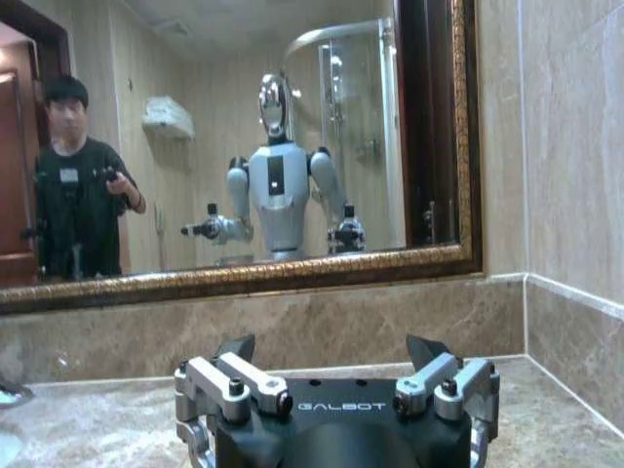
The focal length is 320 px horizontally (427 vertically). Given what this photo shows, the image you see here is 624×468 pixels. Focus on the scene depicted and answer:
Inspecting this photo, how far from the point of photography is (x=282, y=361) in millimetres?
683

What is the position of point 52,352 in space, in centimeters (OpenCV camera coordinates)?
(-61.3, 19.6, 73.9)

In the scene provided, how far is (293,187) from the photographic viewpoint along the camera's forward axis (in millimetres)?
1507

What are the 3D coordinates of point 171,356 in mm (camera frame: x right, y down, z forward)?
(-320, 194, 708)

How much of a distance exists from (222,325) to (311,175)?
0.967m

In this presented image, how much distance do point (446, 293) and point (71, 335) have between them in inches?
33.06

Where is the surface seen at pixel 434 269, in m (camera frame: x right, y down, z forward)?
(0.245, 0.044, 0.646)

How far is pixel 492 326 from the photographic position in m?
0.640

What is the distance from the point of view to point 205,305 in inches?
27.35

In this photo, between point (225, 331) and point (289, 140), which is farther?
point (289, 140)

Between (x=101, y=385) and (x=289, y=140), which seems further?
(x=289, y=140)

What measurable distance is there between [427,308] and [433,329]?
34mm

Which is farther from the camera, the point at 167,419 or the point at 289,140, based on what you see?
the point at 289,140

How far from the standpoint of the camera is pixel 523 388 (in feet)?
1.762

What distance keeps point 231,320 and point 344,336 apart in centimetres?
24.6

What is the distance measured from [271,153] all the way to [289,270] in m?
0.928

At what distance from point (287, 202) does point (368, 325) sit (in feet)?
2.965

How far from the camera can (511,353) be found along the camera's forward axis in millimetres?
639

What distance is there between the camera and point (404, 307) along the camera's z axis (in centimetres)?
65.5

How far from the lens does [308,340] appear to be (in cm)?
67.6

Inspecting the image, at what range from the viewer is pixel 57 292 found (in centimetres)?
72.4
